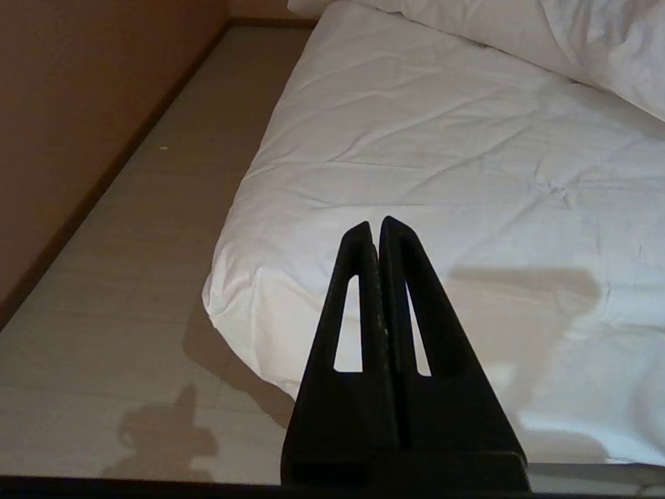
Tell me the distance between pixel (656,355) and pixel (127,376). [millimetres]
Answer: Approx. 927 millimetres.
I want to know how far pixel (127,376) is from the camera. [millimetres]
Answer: Approx. 949 millimetres.
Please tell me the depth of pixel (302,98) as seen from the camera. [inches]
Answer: Approx. 26 inches.
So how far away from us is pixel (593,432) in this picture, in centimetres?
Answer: Approx. 41 centimetres.
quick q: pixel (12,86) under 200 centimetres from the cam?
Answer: Yes.
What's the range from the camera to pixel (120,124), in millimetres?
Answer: Approx. 1442 millimetres.
